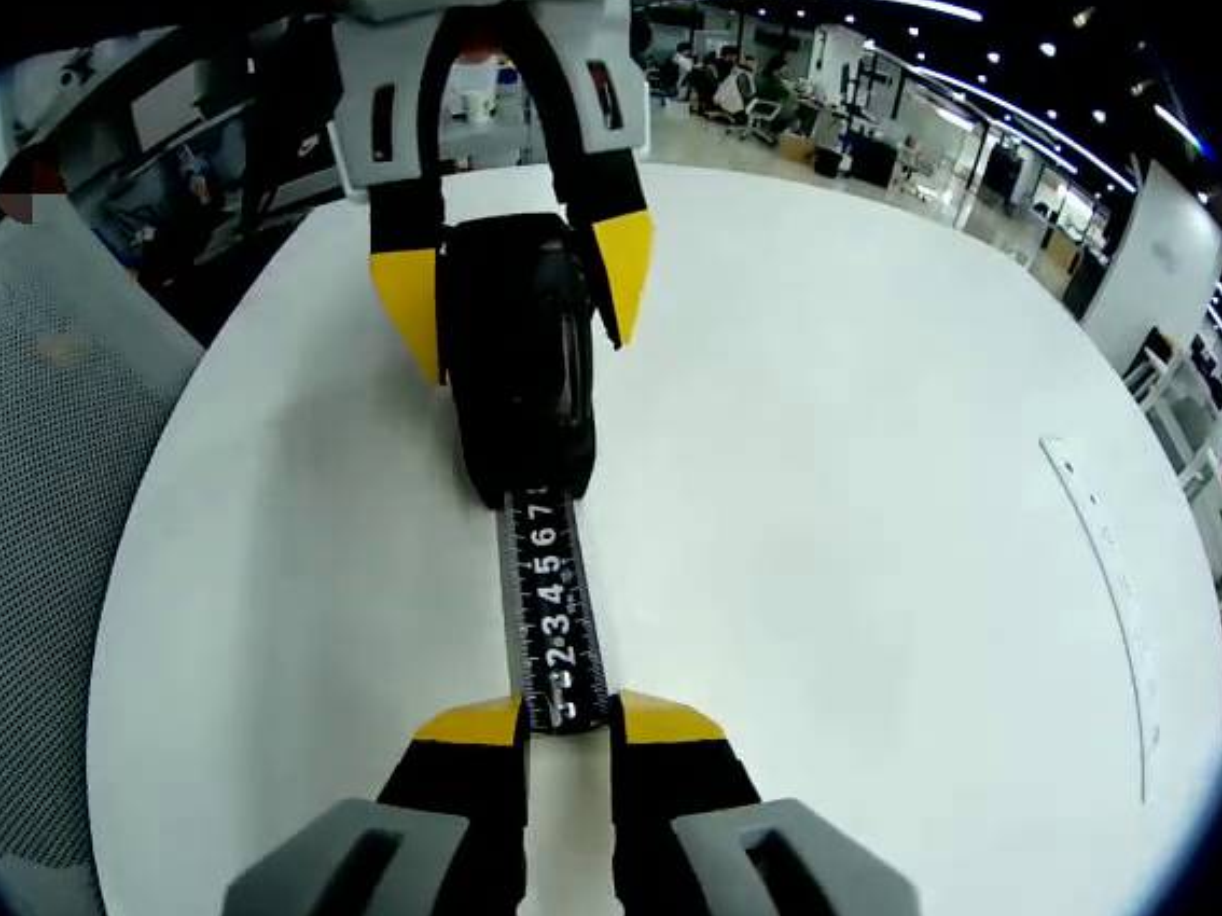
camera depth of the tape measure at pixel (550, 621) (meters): 0.127
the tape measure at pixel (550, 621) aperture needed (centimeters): 2.4
